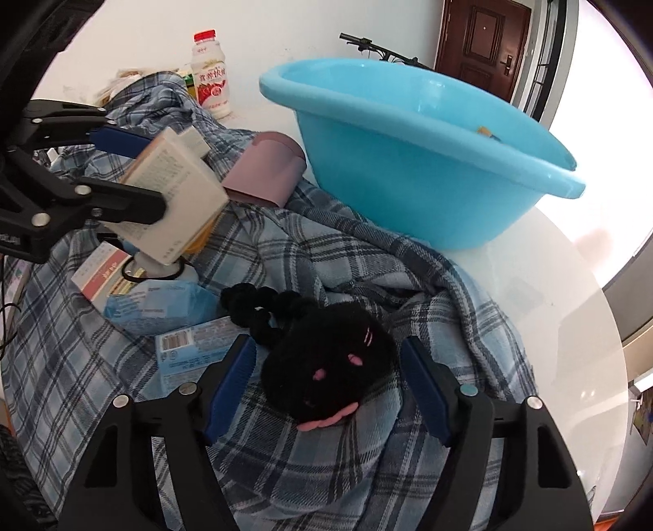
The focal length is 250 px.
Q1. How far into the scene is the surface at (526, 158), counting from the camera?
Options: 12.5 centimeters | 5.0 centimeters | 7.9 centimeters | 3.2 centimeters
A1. 7.9 centimeters

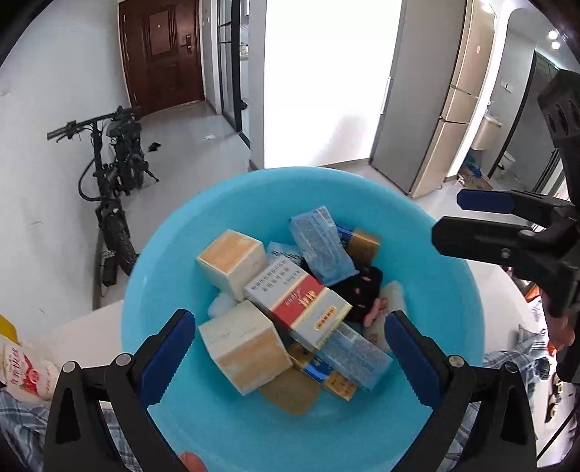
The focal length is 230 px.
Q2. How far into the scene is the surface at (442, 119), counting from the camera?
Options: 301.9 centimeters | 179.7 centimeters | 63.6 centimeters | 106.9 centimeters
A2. 106.9 centimeters

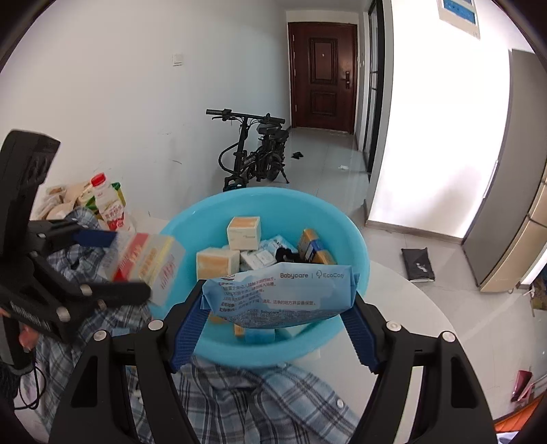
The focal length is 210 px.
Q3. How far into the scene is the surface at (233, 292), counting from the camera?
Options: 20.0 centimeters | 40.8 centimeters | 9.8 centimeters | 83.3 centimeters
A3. 9.8 centimeters

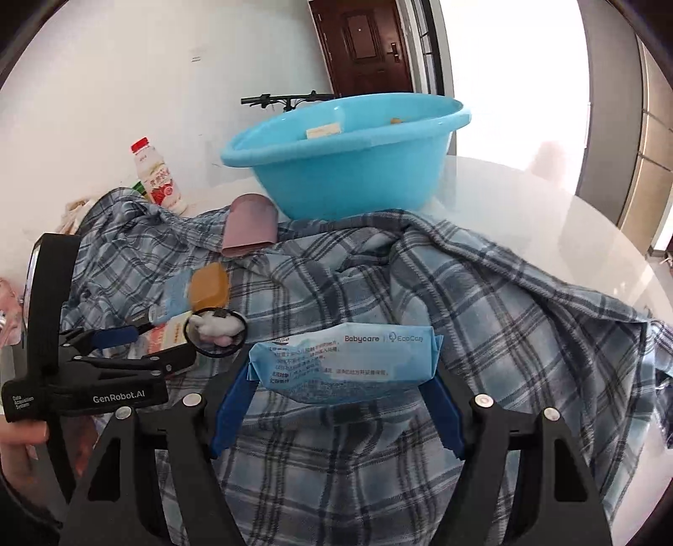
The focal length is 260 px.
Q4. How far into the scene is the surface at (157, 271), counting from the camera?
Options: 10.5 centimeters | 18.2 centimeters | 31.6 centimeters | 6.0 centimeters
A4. 31.6 centimeters

